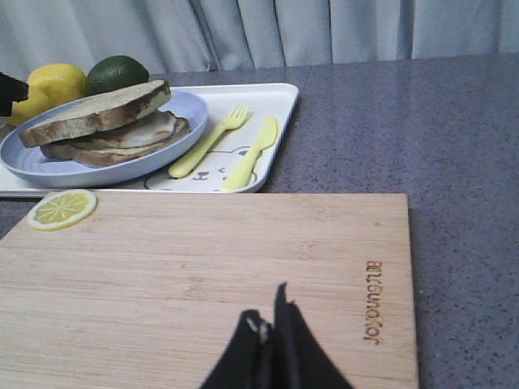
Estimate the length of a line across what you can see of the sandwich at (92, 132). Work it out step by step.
Real size ≈ 14.2 cm
Edge pixels: (40, 148), (169, 111)
Size in pixels = sqrt((169 - 40)^2 + (148 - 111)^2) = 134 px
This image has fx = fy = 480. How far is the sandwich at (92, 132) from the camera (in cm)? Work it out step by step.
Depth = focal length * real size / size in pixels = 480 * 14.2 / 134 = 50.9 cm
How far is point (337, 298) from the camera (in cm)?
30.0
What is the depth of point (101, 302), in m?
0.325
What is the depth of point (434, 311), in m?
0.305
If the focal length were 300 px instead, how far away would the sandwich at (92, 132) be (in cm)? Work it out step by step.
Depth = focal length * real size / size in pixels = 300 * 14.2 / 134 = 31.8 cm
